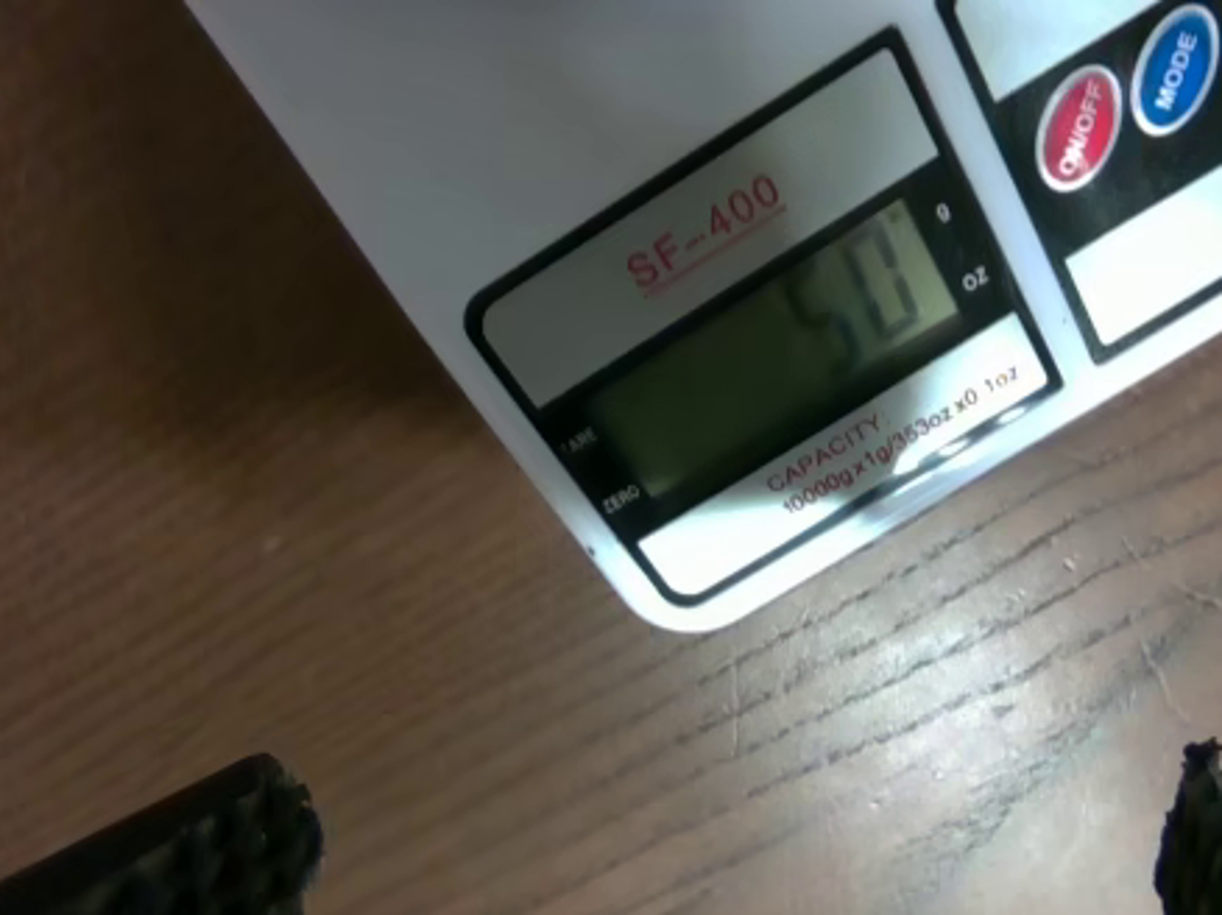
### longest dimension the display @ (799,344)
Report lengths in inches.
2.0 inches.

